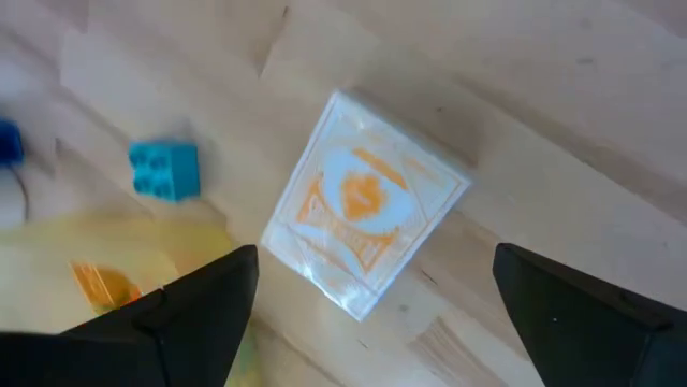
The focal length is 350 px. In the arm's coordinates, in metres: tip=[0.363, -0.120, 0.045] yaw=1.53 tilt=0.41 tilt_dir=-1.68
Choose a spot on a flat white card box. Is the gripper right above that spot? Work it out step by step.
Flat white card box: pixel (365, 204)
Going straight down, the gripper lands at: (410, 212)
Gap right in the image ≈ -0.020 m
Gap up in the image ≈ 0.001 m
Image right, in the arm's axes = (cos(yaw), sin(yaw)) = (cos(1.53), sin(1.53)) = (0.041, 0.999)
Image up, in the arm's axes = (-sin(yaw), cos(yaw)) = (-0.999, 0.041)
Move = gap right · image right + gap up · image up = -0.020 · (0.041, 0.999) + 0.001 · (-0.999, 0.041) = (-0.002, -0.020) m
New position = tip + move = (0.363, -0.120) + (-0.002, -0.020) = (0.361, -0.140) m
Length of the move = √((-0.002)² + (-0.020)²) = 0.02010 m
Lined up (within 0.02 m)? 0.02010 ≥ 0.02, so no
